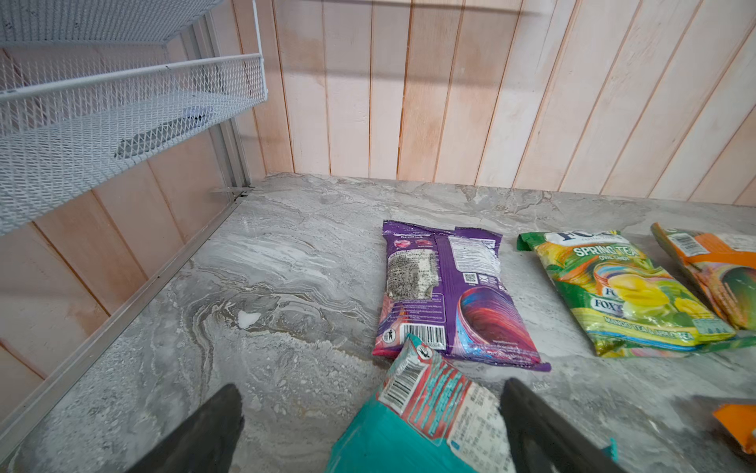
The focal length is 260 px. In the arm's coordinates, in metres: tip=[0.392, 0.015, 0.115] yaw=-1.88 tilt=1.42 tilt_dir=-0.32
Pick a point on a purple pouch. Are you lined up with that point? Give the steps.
Purple pouch: at (447, 301)
Where the gripper would land if it went straight down: (369, 470)
Gap right in the image ≈ 0.067 m
Gap up in the image ≈ 0.109 m
Image right, in the arm's axes = (cos(yaw), sin(yaw)) = (cos(-1.88), sin(-1.88)) = (-0.304, -0.953)
Image up, in the arm's axes = (-sin(yaw), cos(yaw)) = (0.953, -0.304)
Move = gap right × image right + gap up × image up = 0.067 × (-0.304, -0.953) + 0.109 × (0.953, -0.304) = (0.084, -0.097) m
New position = tip + move = (0.392, 0.015) + (0.084, -0.097) = (0.476, -0.082) m
Distance to move = √(0.084² + (-0.097)²) = 0.128 m
Lined up (within 0.02 m)? 0.128 ≥ 0.02, so no
